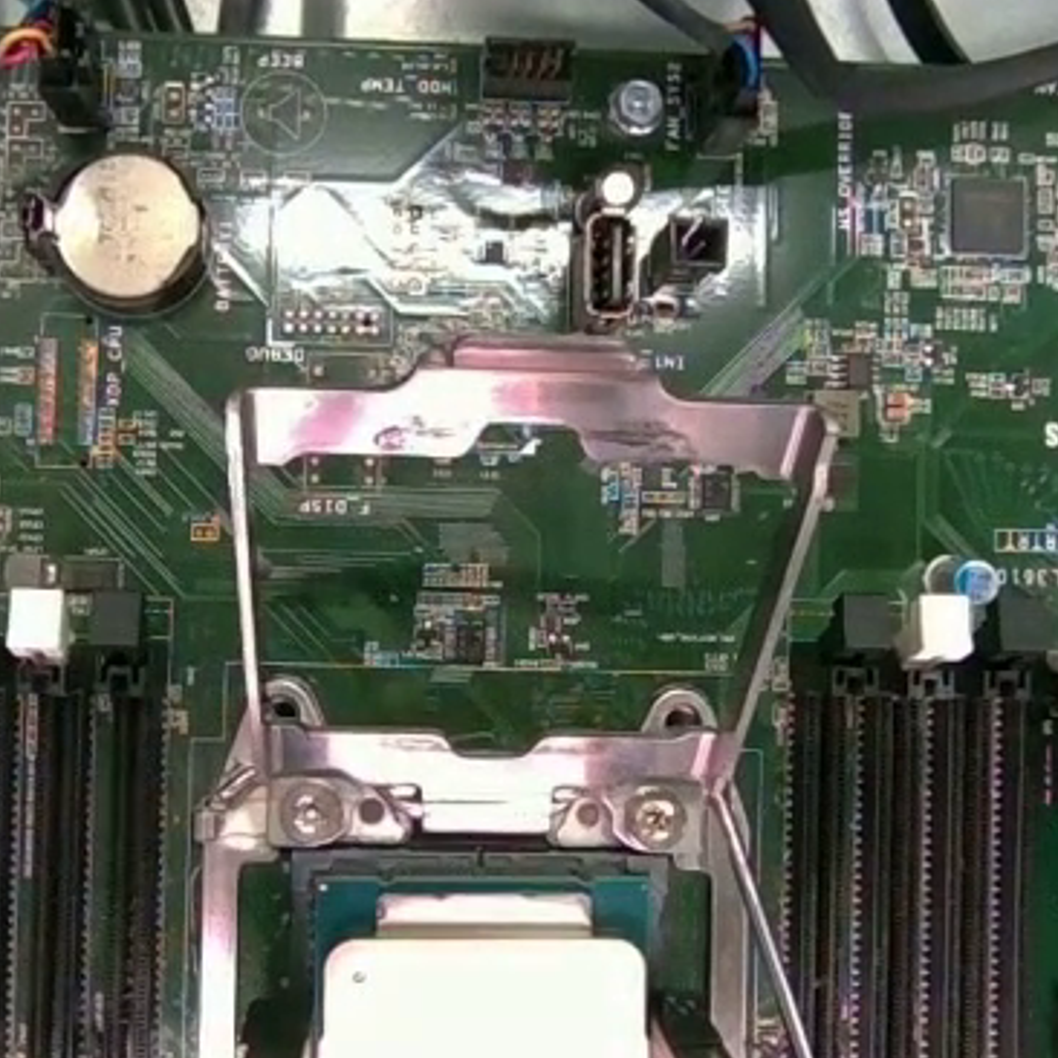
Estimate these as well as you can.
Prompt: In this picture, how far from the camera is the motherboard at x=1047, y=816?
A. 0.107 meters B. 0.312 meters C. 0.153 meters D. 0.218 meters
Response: C

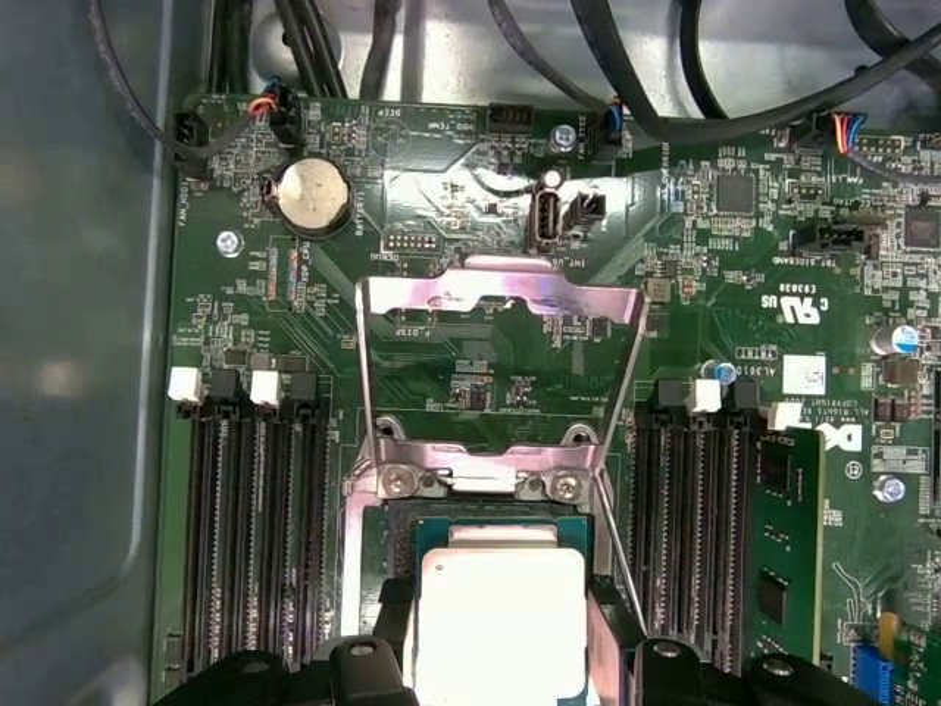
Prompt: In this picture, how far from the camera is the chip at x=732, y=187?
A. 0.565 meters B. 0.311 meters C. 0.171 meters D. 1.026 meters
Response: C

